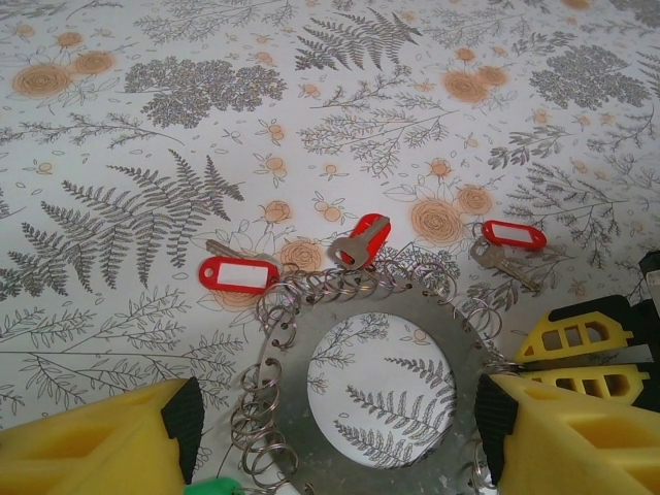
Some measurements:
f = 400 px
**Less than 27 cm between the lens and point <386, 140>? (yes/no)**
No.

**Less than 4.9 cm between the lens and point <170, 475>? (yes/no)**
No.

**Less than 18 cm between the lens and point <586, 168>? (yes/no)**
No.

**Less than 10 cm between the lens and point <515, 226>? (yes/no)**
No.

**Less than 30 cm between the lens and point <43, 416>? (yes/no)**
Yes.

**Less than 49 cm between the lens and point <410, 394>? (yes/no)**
Yes.

